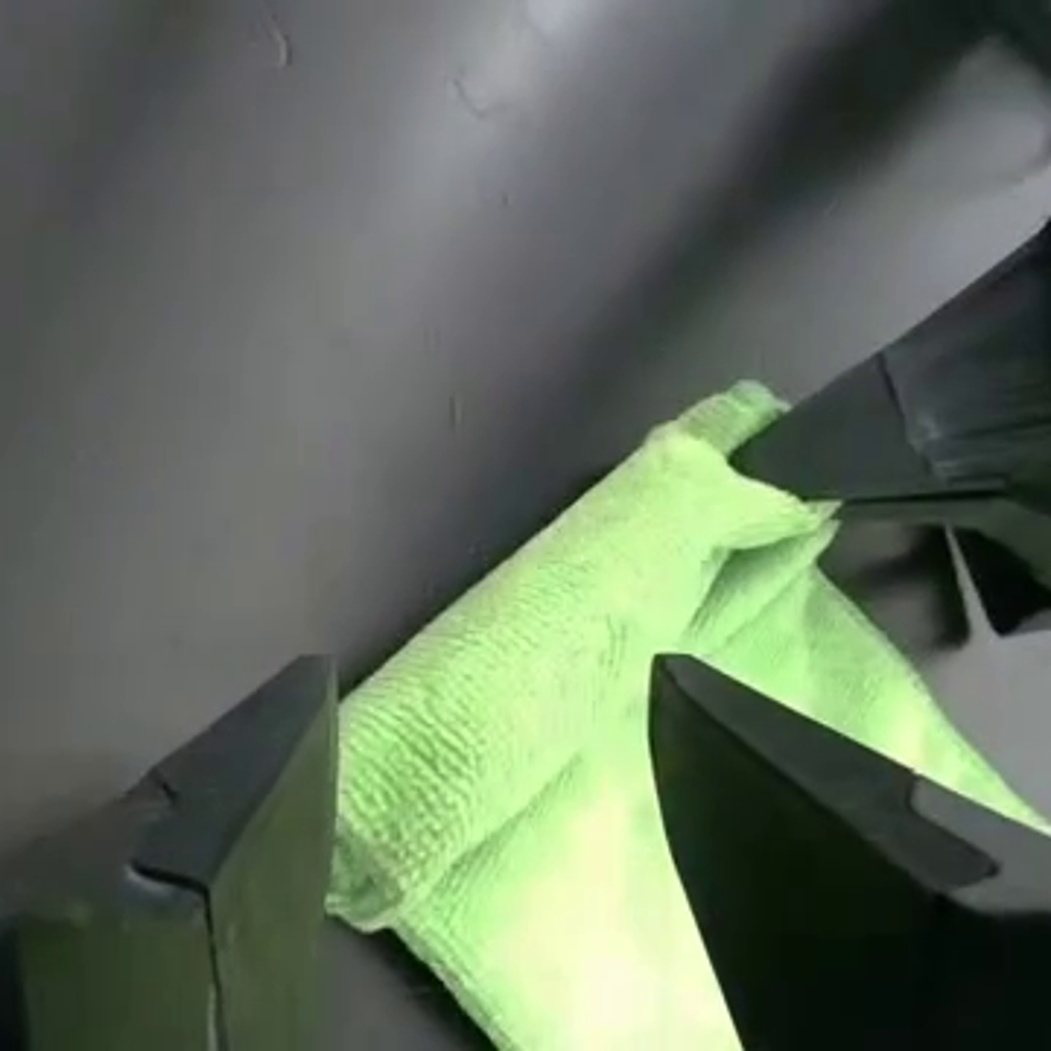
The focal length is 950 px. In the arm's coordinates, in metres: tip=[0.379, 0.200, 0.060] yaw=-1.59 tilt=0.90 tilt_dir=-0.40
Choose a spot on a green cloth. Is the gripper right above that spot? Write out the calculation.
Green cloth: pixel (503, 856)
Where the gripper would land: (349, 764)
Error right in the picture ≈ 0.032 m
Error up in the picture ≈ -0.011 m
Picture right, in the arm's axes = (cos(yaw), sin(yaw)) = (cos(-1.59), sin(-1.59)) = (-0.019, -1.000)
Picture up, in the arm's axes = (-sin(yaw), cos(yaw)) = (1.000, -0.019)
Move = error right × picture right + error up × picture up = 0.032 × (-0.019, -1.000) + (-0.011) × (1.000, -0.019) = (-0.012, -0.032) m
New position = tip + move = (0.379, 0.200) + (-0.012, -0.032) = (0.367, 0.168) m
Length of the move = √((-0.012)² + (-0.032)²) = 0.034 m
Lined up (within 0.02 m)? 0.034 ≥ 0.02, so no
